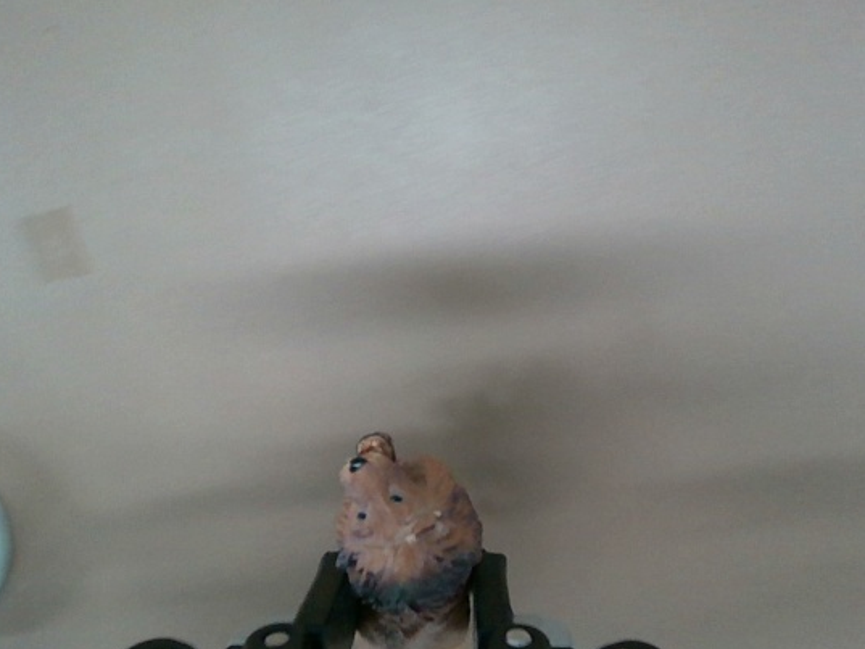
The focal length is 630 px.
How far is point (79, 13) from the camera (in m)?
0.248
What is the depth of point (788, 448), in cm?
29.3
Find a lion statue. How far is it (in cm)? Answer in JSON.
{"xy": [406, 525], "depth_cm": 13.2}
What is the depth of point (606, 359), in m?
0.283
